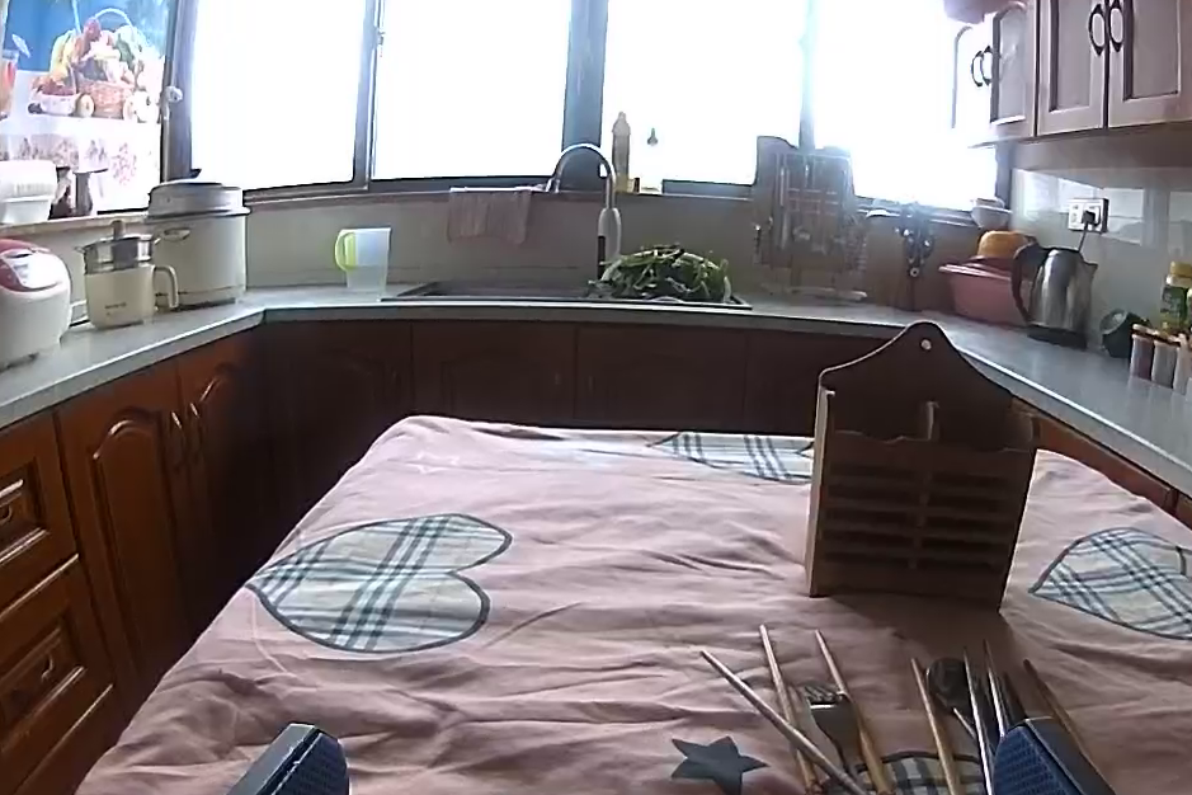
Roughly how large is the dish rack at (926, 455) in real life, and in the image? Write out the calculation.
Physical size ~ 19.1 cm
Opposite edges: (913, 595), (934, 325)
Apparent size = sqrt((934 - 913)**2 + (595 - 325)**2) = 271 px
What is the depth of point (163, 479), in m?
1.193
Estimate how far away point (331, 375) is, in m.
1.588
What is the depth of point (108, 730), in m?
1.001
